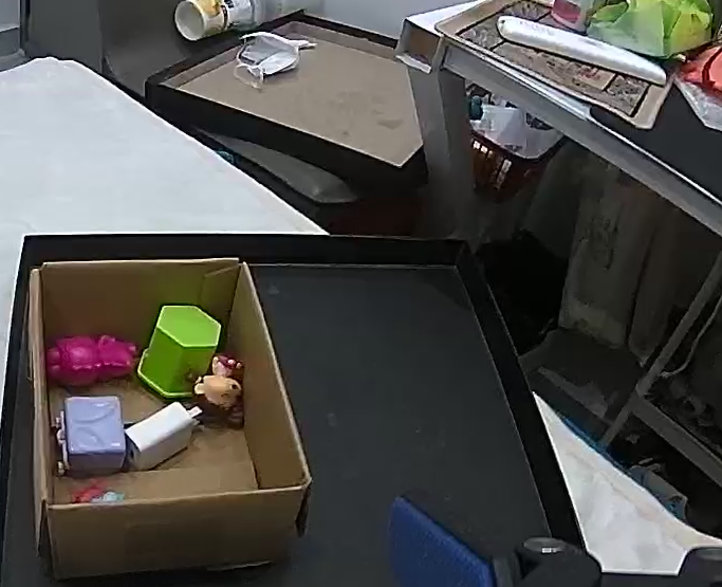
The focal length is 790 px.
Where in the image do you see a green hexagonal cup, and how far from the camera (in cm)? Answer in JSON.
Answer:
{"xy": [181, 348], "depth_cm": 54.2}

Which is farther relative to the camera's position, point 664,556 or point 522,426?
point 522,426

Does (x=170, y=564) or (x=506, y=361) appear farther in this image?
(x=506, y=361)

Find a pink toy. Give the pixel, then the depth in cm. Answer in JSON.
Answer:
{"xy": [85, 359], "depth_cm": 54.0}

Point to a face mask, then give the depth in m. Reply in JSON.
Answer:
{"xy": [266, 53], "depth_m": 1.105}

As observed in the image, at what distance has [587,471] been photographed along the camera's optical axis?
2.064ft

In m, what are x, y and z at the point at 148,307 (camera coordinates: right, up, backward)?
(-0.157, -0.010, -0.569)

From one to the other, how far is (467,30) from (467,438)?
352mm

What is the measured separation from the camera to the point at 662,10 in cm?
67.5

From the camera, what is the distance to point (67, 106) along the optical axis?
87.0 cm

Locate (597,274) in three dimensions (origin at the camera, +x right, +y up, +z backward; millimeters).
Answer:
(305, 25, -975)

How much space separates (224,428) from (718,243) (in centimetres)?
66.6

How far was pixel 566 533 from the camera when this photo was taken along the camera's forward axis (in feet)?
1.865

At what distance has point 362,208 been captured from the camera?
2.984 feet

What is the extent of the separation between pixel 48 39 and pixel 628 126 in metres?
1.644

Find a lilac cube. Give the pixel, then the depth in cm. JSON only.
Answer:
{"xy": [95, 434], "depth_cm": 48.5}

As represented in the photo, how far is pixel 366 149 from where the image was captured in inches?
37.74

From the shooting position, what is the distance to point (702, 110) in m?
0.692

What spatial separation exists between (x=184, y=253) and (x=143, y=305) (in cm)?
12.9

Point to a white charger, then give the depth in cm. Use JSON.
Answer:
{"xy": [160, 434], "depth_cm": 51.2}

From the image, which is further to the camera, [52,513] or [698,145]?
[698,145]

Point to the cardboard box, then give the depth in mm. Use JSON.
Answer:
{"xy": [176, 540], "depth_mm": 440}

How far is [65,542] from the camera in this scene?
0.412 m
